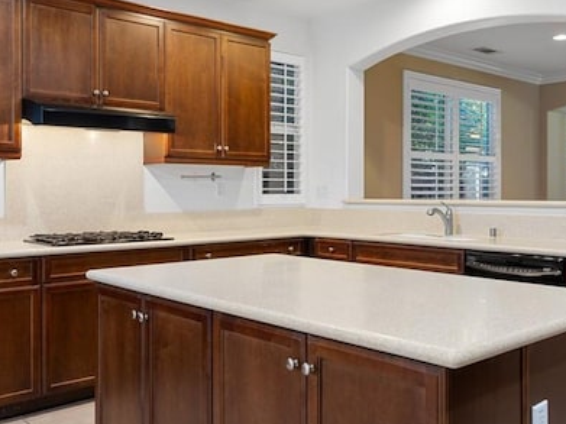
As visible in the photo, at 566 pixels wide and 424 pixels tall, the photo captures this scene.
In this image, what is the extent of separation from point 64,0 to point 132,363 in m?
2.47

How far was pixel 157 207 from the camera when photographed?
181 inches

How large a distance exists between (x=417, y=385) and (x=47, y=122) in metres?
2.90

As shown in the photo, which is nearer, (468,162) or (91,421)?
(91,421)

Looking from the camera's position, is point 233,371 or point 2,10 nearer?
point 233,371

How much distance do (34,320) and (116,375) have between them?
1.22 m

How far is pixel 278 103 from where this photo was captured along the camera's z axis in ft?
17.3

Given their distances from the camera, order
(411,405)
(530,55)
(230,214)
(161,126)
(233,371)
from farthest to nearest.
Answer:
1. (530,55)
2. (230,214)
3. (161,126)
4. (233,371)
5. (411,405)

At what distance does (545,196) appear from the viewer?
25.7 ft

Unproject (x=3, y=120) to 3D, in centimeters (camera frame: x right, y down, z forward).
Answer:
(-158, -52, 356)

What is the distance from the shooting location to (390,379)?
1.39 m

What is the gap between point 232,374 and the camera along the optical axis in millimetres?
1864

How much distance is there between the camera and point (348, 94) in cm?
518

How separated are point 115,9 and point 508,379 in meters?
3.47

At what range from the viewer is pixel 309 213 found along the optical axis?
544 cm

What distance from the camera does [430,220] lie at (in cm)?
456

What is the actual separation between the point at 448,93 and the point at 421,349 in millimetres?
5757

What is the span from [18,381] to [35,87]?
5.42 ft

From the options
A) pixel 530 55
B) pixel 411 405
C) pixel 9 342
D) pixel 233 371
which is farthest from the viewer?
pixel 530 55

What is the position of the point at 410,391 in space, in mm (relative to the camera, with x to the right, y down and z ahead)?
(281, 393, 1347)

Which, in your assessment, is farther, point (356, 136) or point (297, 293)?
point (356, 136)

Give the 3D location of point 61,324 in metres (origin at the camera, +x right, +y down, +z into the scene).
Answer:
(-1.22, 0.62, 3.51)

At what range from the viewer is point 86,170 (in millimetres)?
4221
